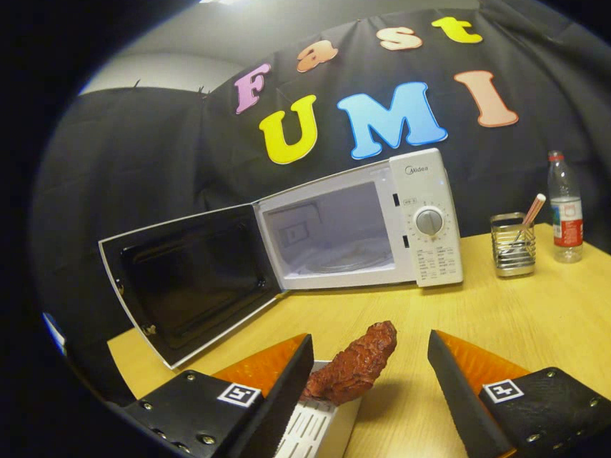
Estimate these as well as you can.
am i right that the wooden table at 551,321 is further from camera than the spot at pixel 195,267 No.
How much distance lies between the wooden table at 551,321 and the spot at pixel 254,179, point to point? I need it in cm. Close to 110.7 cm.
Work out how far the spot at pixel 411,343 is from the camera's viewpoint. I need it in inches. Roughly 8.3 in from the viewpoint.
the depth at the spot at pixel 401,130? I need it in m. 0.678 m from the camera.
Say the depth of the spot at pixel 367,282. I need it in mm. I'd say 389 mm.
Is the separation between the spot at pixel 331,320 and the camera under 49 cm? Yes.
